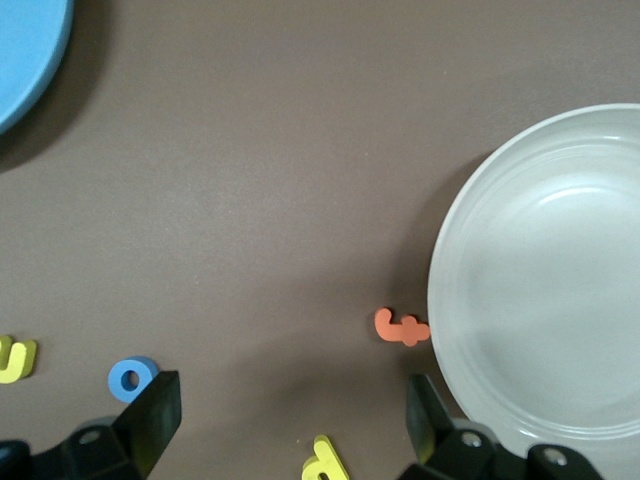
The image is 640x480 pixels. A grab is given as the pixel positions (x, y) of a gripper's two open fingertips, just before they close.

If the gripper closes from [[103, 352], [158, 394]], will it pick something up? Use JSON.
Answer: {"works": true}

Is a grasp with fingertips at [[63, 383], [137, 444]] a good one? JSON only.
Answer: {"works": false, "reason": "misses"}

